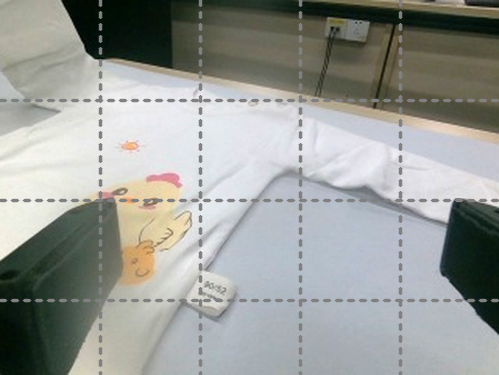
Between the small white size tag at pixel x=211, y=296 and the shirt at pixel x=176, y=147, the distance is 18 cm.
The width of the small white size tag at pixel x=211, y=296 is 2 cm.
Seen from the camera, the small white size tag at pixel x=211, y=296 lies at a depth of 18 cm.
